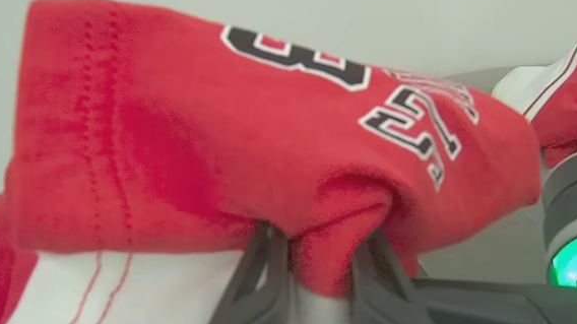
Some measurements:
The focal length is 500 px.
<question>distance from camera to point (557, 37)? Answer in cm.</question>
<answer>It's about 83 cm away.</answer>
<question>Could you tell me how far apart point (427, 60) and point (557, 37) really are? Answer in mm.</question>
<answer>The distance is about 269 mm.</answer>
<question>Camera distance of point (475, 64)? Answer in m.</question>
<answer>Point (475, 64) sits about 0.79 m away.</answer>
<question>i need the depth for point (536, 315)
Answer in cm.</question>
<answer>The camera is 13 cm from point (536, 315).</answer>
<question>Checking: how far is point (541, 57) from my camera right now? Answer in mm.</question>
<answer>Looks like 839 mm.</answer>
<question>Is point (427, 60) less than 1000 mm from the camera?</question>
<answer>yes</answer>
